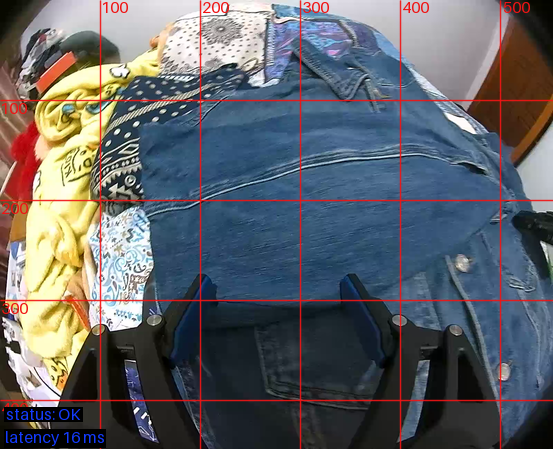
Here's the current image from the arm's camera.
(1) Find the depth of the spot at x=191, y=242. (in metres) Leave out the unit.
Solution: 0.144
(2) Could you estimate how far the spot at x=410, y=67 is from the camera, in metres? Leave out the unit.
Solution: 0.423
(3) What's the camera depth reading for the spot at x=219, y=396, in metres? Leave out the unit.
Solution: 0.088
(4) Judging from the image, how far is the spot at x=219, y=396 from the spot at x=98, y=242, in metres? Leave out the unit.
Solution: 0.205
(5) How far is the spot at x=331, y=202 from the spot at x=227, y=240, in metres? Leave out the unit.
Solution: 0.075
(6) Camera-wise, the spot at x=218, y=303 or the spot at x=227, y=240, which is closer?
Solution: spot at x=218, y=303
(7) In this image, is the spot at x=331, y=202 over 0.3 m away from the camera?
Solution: Nope.
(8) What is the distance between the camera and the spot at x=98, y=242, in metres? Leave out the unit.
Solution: 0.175
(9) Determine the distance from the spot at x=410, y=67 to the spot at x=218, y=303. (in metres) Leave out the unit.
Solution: 0.752
